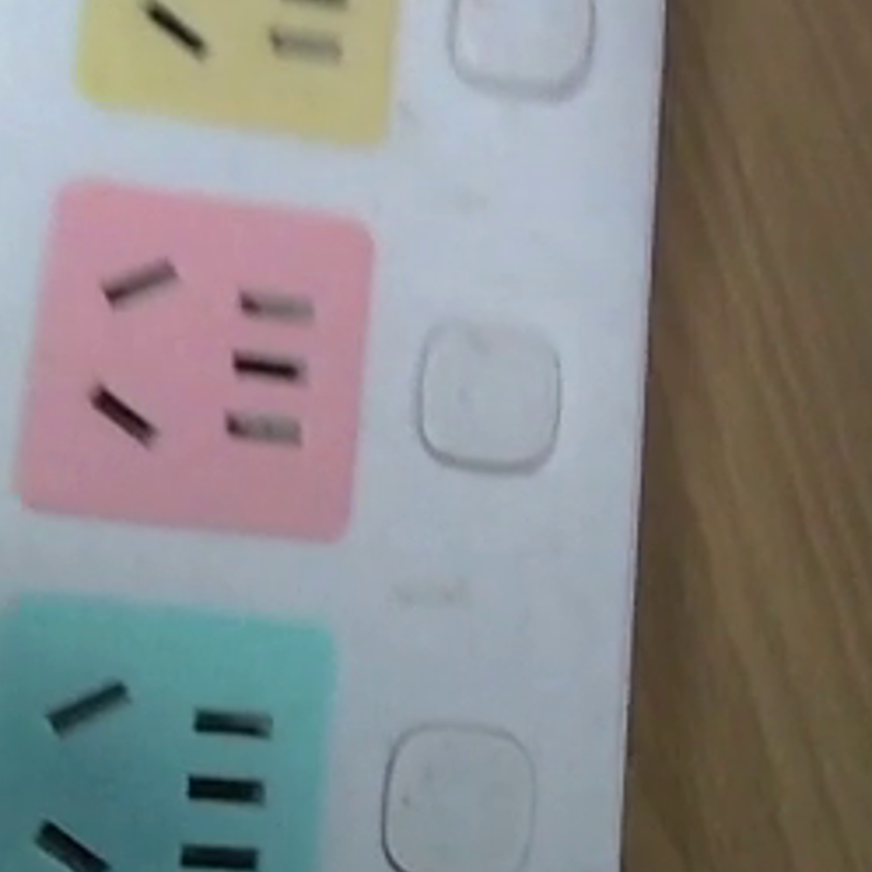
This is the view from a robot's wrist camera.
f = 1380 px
If you had to point to where the white power strip is, would you point left or right of centre?
[A] right
[B] left
B
To slide the white power strip to the nearest side edge of the photo, which way should it move, left or right?
[A] right
[B] left
B
